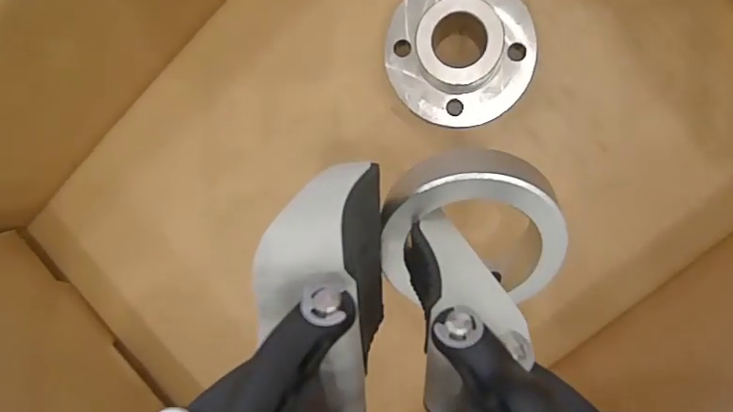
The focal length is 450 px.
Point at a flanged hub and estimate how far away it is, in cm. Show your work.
Pixel: (488, 77)
Endpoints: (394, 88), (528, 11)
Size in the image = √((528 − 394)² + (88 − 11)²) = 155 px
Real size ≈ 5.6 cm
Depth = focal length × real size ÷ size in the image = 450 × 5.6 ÷ 155 = 16.3 cm
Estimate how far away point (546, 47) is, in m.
0.167
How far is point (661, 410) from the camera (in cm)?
13.0
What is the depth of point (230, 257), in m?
0.198
